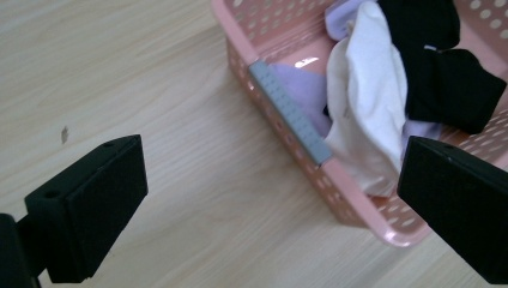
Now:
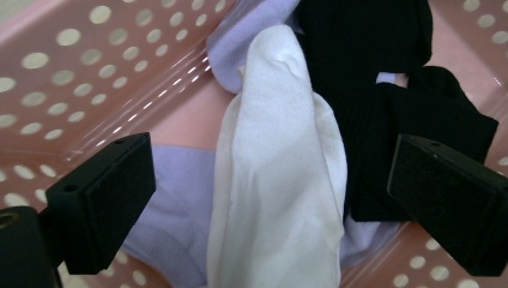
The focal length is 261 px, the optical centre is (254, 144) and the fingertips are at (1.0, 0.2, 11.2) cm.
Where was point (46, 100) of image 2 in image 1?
[256, 13]
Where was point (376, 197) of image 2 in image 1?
[426, 105]
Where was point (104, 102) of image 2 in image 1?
[276, 28]
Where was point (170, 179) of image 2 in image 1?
[294, 84]
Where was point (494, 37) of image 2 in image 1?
[501, 34]
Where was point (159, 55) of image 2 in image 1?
[297, 15]
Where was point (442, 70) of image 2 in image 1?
[467, 52]
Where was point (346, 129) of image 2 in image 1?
[407, 64]
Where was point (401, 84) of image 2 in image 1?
[441, 52]
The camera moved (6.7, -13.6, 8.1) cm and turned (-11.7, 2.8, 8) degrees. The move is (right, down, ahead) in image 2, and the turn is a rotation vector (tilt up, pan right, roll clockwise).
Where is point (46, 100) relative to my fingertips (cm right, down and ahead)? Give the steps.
In image 1: (256, 13)
Lens distortion: small
With the camera's turn undone = (256, 13) rotated by (11.7, -2.8, -8) degrees = (218, -61)
Disparity in x = 218 − 46 = 172 px
Pixels from centre = 218 − 254 = -36 px
Depth = (focal length × move right − pixels from centre × move ahead) / disparity = (261 × 6.7 − (-36) × 8.1) / 172 = (1748.7 − (-291.6)) / 172 = 2040.3 / 172 = 11.9 cm
Right of the camera = (x − centre x) × depth / focal length = (46 − 254) × 11.9 / 261 = -9.5 cm
Down from the camera = (y − centre y) × depth / focal length = (100 − 144) × 11.9 / 261 = -2.0 cm
From the fingertips = (right, down, depth) − fingertips = (-9.5, -2.0, 11.9) − (1.0, 0.2, 11.2) = (-10.5, -2.2, 0.7) cm
Would the fingertips close on that exact spot? no
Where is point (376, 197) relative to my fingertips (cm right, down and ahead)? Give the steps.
In image 1: (426, 105)
Lens distortion: small
With the camera's turn undone = (426, 105) rotated by (11.7, -2.8, -8) degrees = (407, 26)
Disparity in y = 26 − 197 = -171 px
Pixels from centre = 26 − 144 = -118 px
Depth = (focal length × move down − pixels from centre × move ahead) / disparity = (261 × (-13.6) − (-118) × 8.1) / (-171) = (-3549.6 − (-955.8)) / (-171) = -2593.8 / (-171) = 15.2 cm
Right of the camera = (x − centre x) × depth / focal length = (376 − 254) × 15.2 / 261 = 7.1 cm
Down from the camera = (y − centre y) × depth / focal length = (197 − 144) × 15.2 / 261 = 3.1 cm
From the fingertips = (right, down, depth) − fingertips = (7.1, 3.1, 15.2) − (1.0, 0.2, 11.2) = (6.1, 2.9, 4.0) cm
Would the fingertips close on that exact spot? no
